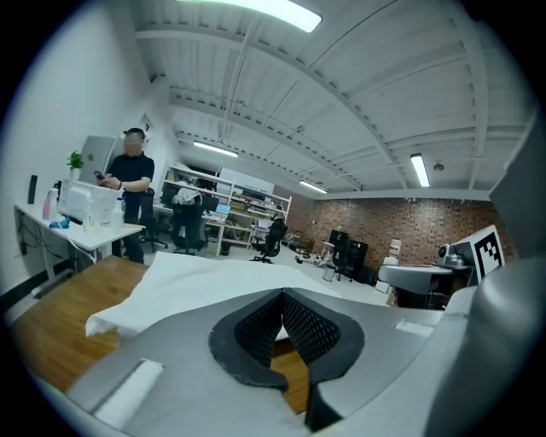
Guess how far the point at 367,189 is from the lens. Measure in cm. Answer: Roughly 348.5 centimeters.
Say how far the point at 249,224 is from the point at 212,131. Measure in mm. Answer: Roughly 2778 millimeters.
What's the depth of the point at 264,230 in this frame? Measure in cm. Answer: Roughly 354.1 centimeters.
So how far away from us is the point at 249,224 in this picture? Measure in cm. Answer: Roughly 394.4 centimeters.
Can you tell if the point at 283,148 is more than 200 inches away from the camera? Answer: No.
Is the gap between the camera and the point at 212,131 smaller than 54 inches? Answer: No.
